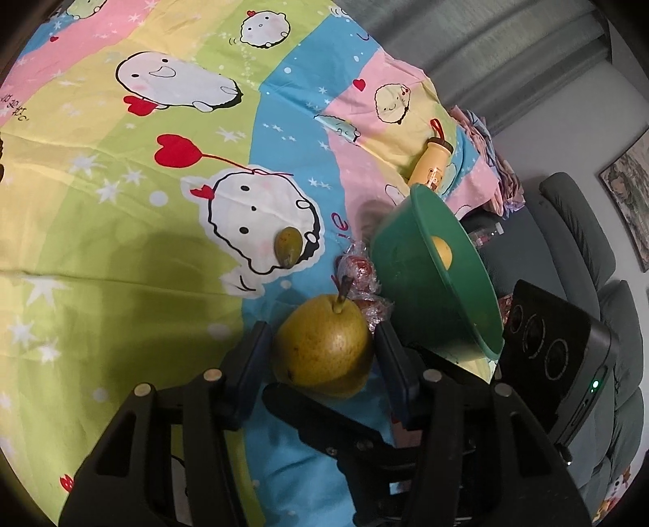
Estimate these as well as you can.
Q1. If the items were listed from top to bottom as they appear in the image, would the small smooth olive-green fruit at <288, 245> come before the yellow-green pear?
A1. yes

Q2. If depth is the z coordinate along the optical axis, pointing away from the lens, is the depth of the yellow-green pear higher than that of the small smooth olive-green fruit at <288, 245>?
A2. no

